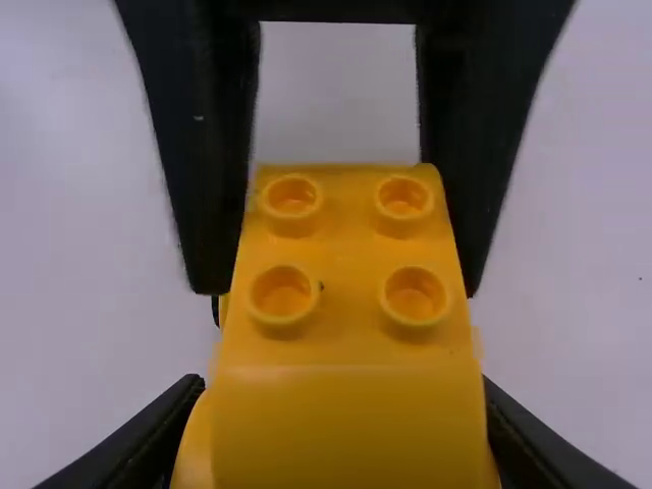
what depth is point [504, 446] at
Reply in plain English. Around 6.3 cm.
What's the additional depth of point [80, 224] compared with the yellow car @ [346, 305]? Reply in plain English. 7.4 cm farther.
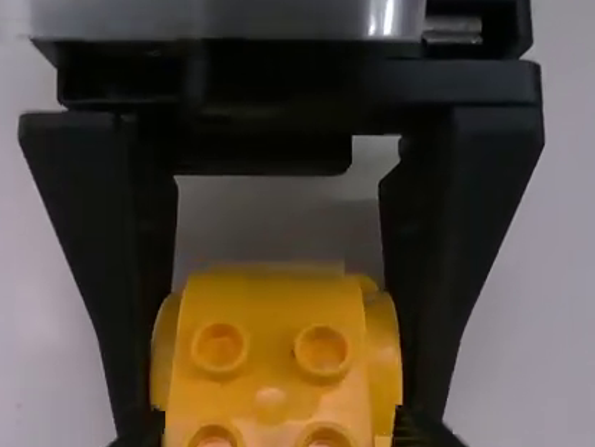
what depth is the yellow car @ [269, 370] at
Reply in plain English. Around 8.9 cm.
What's the additional depth of point [32, 94] compared with point [230, 286]? Reply in plain English. 12.6 cm farther.
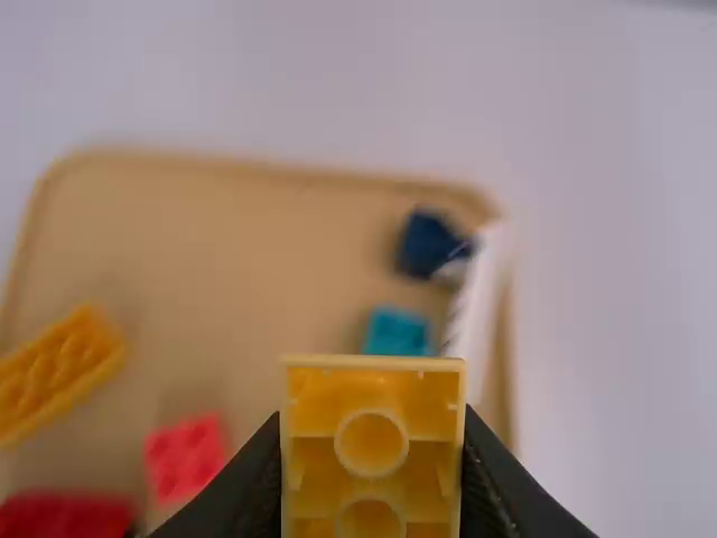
what depth is point [156, 369] at
Reply in plain English. Around 23.0 cm.
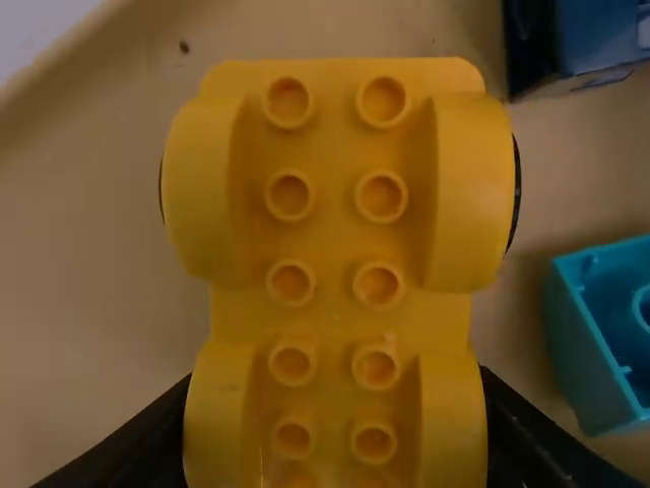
what depth is point [615, 189] at
Reply in plain English. Around 8.8 cm.
